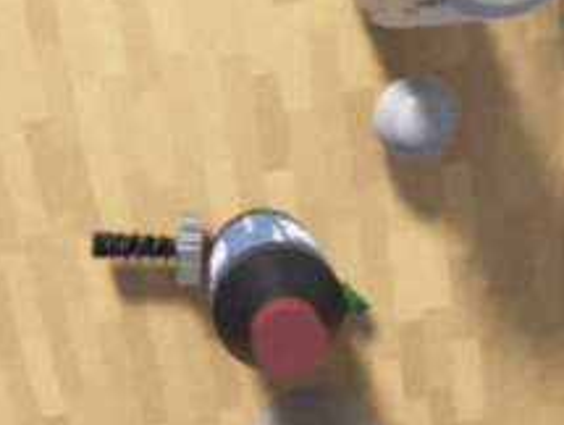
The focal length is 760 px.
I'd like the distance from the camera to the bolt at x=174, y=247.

39.5 cm

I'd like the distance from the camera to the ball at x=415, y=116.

38.1 cm

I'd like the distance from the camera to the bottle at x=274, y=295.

31.9 cm

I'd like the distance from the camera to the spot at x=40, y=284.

41.4 cm

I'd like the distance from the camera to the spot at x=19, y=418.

42.9 cm

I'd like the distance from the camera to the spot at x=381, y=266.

43.6 cm

